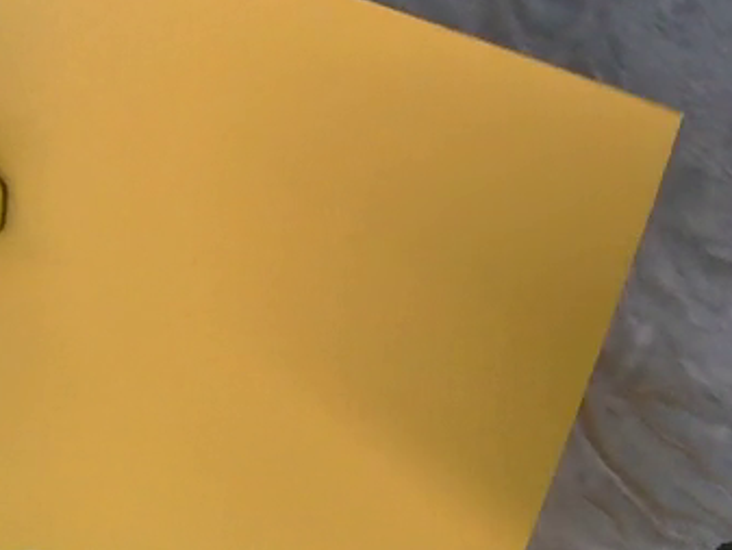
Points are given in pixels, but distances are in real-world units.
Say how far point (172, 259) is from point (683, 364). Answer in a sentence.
They're about 157 millimeters apart.

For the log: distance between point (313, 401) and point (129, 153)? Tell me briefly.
Close to 72 millimeters.

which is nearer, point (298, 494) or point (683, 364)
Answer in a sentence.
Point (298, 494) is closer to the camera.

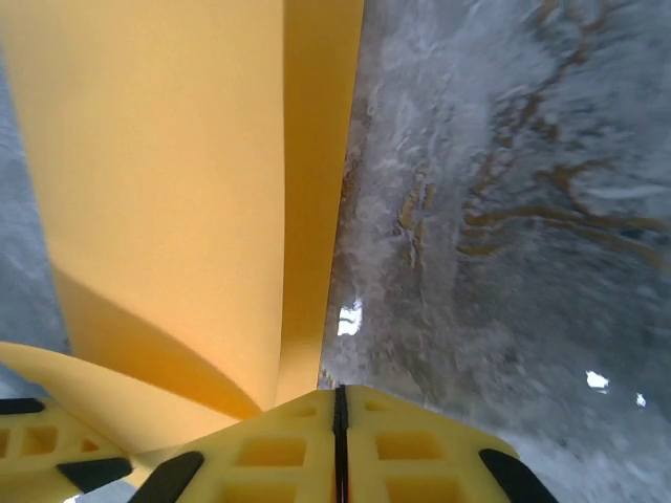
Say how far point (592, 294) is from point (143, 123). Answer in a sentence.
They're about 101 millimeters apart.

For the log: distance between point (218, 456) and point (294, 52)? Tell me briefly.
Close to 69 millimeters.

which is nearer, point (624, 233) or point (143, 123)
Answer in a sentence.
Point (624, 233) is closer to the camera.

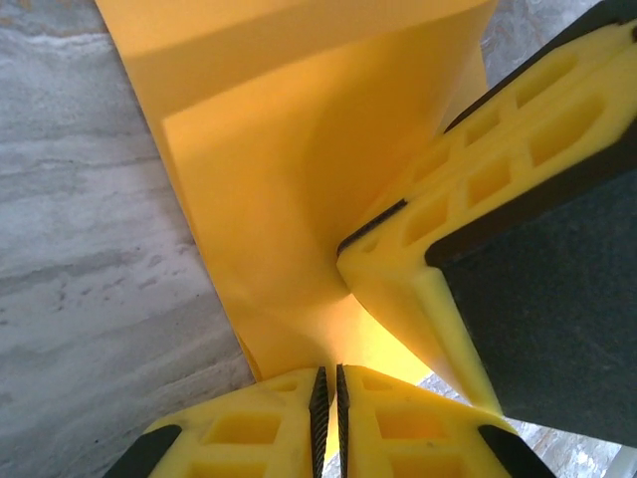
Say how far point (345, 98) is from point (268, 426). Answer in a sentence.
They're about 70 millimeters apart.

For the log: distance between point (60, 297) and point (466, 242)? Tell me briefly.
Close to 64 millimeters.

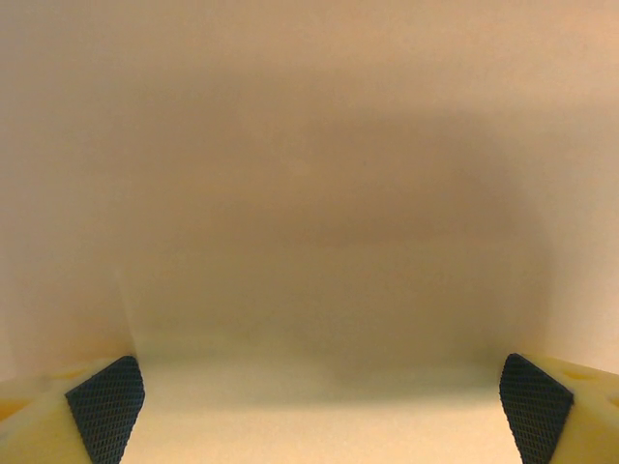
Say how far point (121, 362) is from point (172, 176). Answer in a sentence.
They're about 44 millimeters apart.

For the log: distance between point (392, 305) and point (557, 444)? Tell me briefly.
Close to 40 millimeters.

